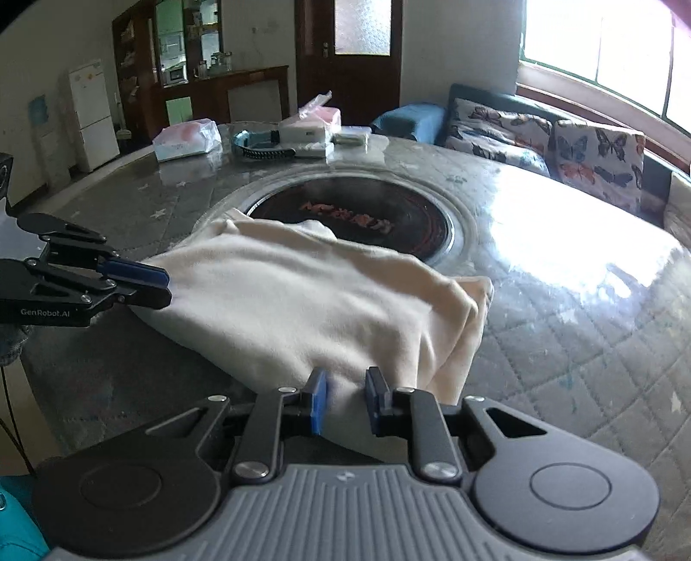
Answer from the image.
Query: Nearer to camera: the surface at (299,96), or the surface at (539,119)? Tell me briefly.
Result: The surface at (539,119), I think.
Query: If I drew a straight line from the surface at (279,261) to the surface at (528,109), how long would it be in feet? Roughly is fine. Tell me briefly.
Result: Straight line: 7 ft.
Query: How far back from the lens is the surface at (528,109) in feet? Roughly is fine. Answer in a sentence.
Result: The depth is 5 ft.
